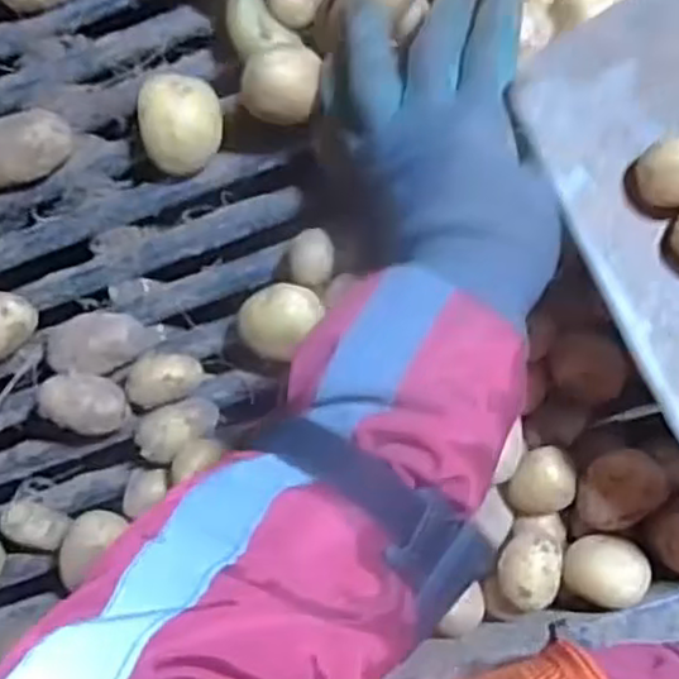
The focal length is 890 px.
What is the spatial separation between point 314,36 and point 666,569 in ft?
1.17

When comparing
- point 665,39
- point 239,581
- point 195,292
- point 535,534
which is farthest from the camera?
point 195,292

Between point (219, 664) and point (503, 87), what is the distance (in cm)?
27.0

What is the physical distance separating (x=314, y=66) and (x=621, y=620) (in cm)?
33.3

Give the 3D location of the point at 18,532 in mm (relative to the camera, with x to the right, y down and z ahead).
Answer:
(-185, 112, 535)

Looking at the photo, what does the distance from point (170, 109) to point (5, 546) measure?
284mm

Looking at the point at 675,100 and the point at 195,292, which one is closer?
the point at 675,100

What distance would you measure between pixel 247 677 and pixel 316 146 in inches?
11.74

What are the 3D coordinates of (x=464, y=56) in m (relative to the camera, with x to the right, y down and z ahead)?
(0.059, -0.134, 0.415)

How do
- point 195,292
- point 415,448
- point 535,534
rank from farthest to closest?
point 195,292 > point 535,534 > point 415,448

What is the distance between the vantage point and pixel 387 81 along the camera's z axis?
0.43 m

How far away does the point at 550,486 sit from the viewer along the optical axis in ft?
1.51

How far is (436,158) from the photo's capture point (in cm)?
40.7

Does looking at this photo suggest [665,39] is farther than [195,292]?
No

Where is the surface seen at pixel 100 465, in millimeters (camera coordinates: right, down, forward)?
(-150, 80, 580)

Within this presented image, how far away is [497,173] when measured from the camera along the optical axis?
0.40 m

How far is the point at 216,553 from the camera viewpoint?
30.4cm

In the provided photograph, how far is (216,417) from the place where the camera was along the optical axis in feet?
1.75

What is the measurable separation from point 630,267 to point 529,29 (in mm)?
132

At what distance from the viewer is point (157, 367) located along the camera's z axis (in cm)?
52.1

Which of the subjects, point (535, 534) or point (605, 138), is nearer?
point (605, 138)

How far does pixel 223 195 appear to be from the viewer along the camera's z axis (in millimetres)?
552

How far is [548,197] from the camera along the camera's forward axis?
394 mm
